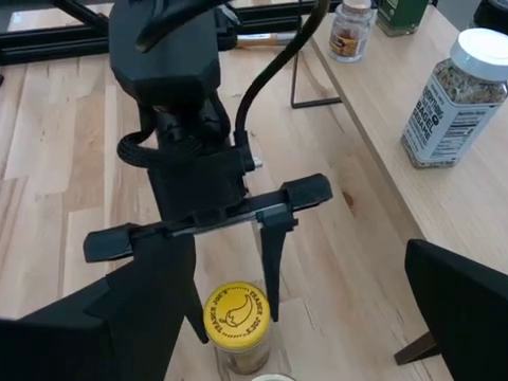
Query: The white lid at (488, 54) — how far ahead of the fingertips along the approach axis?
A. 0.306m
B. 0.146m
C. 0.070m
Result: B.
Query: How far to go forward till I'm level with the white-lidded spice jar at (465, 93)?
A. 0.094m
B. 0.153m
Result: B.
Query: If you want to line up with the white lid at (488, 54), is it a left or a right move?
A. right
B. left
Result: A.
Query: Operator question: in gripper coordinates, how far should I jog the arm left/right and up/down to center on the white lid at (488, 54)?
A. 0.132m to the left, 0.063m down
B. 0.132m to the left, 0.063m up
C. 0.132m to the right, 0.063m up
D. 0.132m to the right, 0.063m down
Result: C.
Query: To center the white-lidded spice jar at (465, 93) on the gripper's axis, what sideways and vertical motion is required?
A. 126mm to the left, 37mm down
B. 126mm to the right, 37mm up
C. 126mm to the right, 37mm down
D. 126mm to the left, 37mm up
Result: B.
